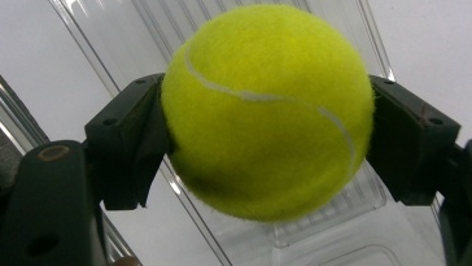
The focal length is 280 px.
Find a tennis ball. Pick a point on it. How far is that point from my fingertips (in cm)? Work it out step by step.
Where the fingertips would meet: at (261, 98), depth ≈ 10.8 cm
Tennis ball: at (269, 110), depth ≈ 6.5 cm
Ahead = object depth − fingertip depth = 6.5 − 10.8 = -4.3 cm
Right of the fingertips ≈ 0.0 cm
Down from the fingertips ≈ 0.5 cm
Total distance = √(ahead² + right² + down²) = √((-4.3)² + 0.0² + 0.5²) = 4.3 cm
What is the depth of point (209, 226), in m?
0.21
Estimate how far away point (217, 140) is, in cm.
6.9
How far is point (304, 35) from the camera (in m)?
0.07
